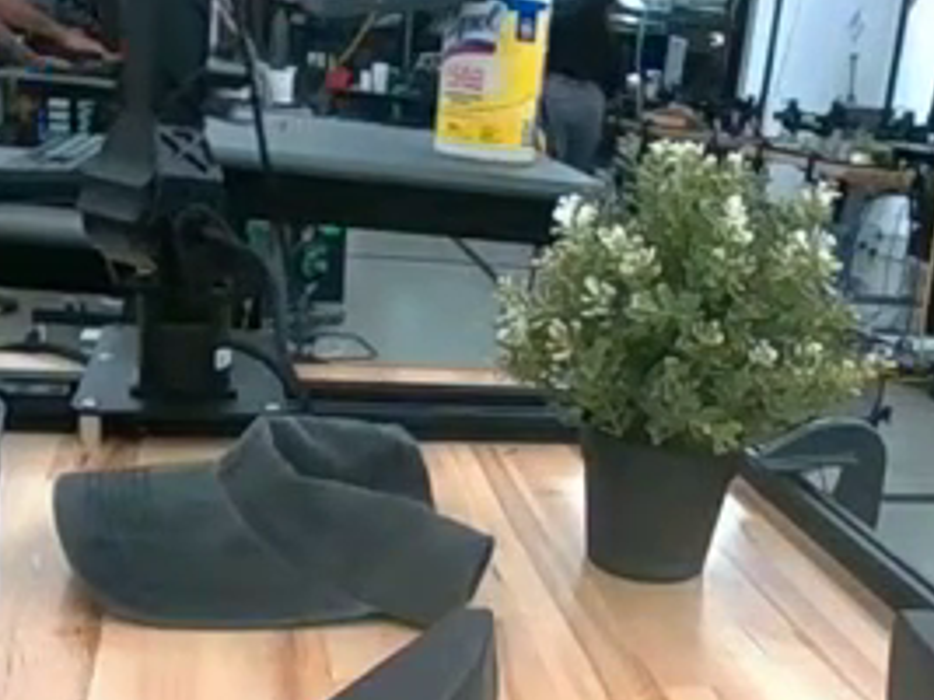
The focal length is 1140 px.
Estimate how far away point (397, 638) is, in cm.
50.7
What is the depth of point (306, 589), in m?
0.517
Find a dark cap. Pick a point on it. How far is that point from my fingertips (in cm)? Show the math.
Where the fingertips would meet: pixel (708, 657), depth ~ 10.9 cm
Dark cap: pixel (292, 533), depth ~ 52.4 cm
Ahead = object depth - fingertip depth = 52.4 - 10.9 = 41.5 cm
Right of the fingertips ~ -15.2 cm
Down from the fingertips ~ 1.4 cm
Total distance = sqrt(ahead**2 + right**2 + down**2) = sqrt(41.5**2 + (-15.2)**2 + 1.4**2) = 44.2 cm
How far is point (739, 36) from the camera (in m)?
4.816
